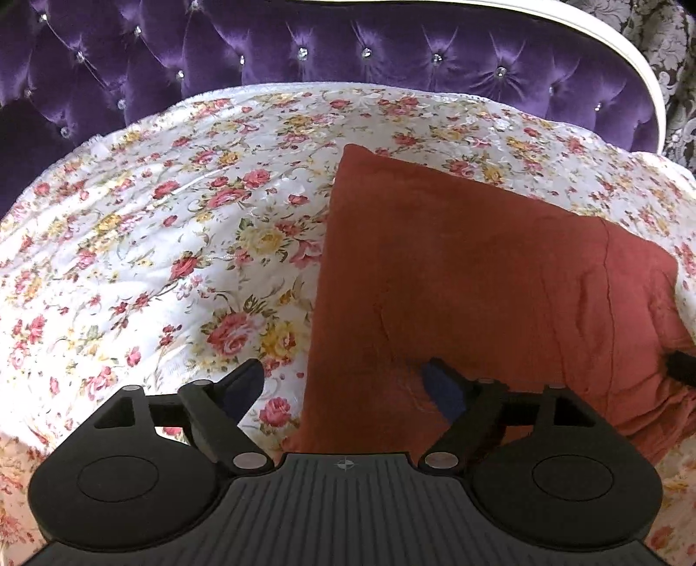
floral bedspread in view: yes
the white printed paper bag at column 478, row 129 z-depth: not in frame
the spot at column 471, row 387 depth value: 10.0 cm
distance from the spot at column 569, row 380 to the spot at column 111, row 315: 27.9 cm
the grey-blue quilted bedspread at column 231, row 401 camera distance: can't see any grey-blue quilted bedspread
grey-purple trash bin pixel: grey-purple trash bin not visible
